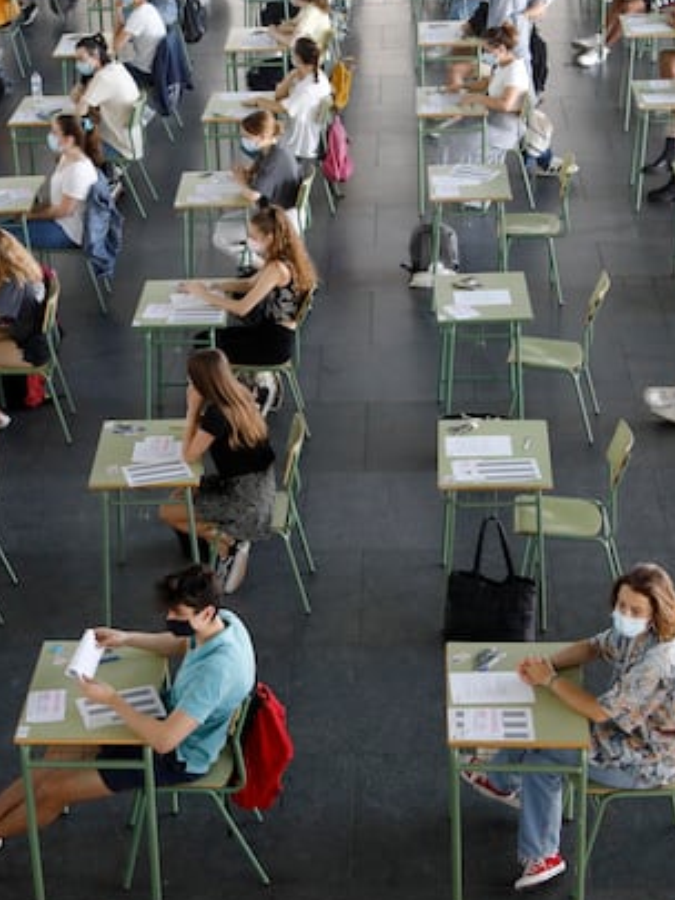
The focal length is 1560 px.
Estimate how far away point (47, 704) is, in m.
5.13
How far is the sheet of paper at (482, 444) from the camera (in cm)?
652.7
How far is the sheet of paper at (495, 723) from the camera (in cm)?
497.7
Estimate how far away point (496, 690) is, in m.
5.13
